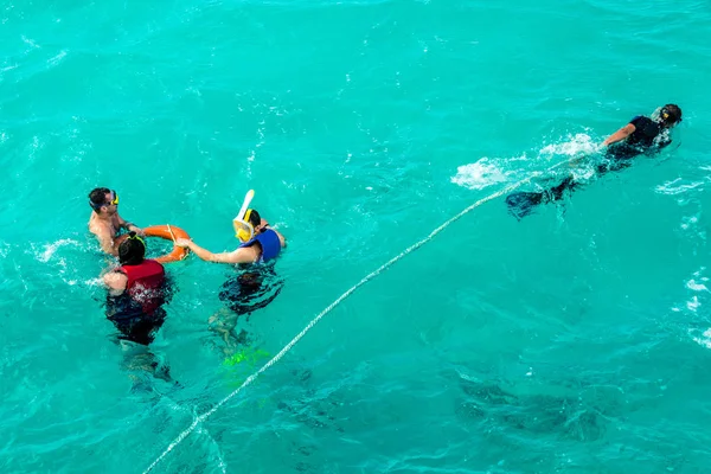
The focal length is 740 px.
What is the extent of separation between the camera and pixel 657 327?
973 cm

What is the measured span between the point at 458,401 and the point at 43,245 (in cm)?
671

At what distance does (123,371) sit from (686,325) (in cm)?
730

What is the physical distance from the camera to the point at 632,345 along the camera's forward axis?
31.2 feet

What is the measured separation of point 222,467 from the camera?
814 centimetres

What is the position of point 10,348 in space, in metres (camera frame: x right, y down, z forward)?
(-4.51, 1.46, 9.66)

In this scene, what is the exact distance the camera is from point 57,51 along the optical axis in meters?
15.4

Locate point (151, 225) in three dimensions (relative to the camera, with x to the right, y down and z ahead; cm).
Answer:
(-325, -18, 1175)

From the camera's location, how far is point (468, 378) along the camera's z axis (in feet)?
30.1

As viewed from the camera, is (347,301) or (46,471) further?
(347,301)

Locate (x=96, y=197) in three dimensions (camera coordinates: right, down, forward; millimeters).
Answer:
(-3545, -544, 10125)

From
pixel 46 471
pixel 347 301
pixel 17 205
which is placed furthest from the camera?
pixel 17 205

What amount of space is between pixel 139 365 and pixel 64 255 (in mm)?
2710

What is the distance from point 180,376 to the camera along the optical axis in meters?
9.30

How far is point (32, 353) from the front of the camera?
31.5 ft

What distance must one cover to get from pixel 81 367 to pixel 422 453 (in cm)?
448

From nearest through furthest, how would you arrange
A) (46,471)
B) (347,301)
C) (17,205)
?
(46,471) < (347,301) < (17,205)

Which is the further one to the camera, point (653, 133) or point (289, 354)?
point (653, 133)

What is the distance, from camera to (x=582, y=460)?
8094 millimetres

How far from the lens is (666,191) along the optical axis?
11.8m

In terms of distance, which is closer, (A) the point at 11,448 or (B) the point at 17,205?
(A) the point at 11,448

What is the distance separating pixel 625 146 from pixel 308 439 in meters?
7.24

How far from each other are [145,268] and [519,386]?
4.87 metres
